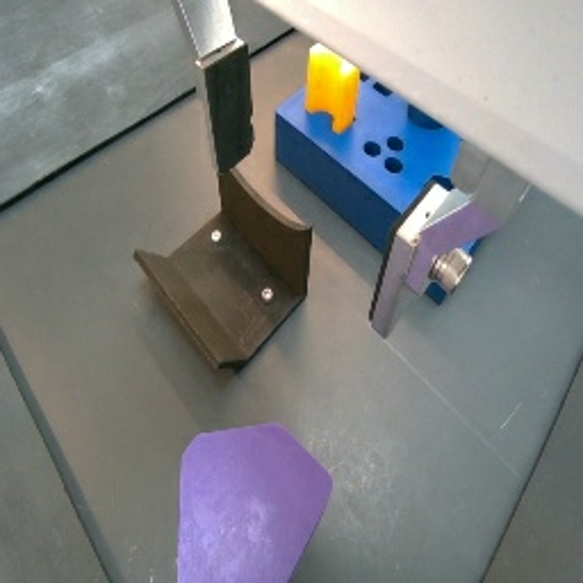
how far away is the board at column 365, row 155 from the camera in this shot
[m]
About 0.361 m
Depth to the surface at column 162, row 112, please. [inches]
About 18.5 in
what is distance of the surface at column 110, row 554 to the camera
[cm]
About 24.8 cm
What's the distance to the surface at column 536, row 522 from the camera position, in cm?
About 24.3 cm
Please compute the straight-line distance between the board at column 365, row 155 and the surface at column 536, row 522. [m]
About 0.269 m
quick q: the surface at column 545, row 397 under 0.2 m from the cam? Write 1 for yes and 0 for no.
0
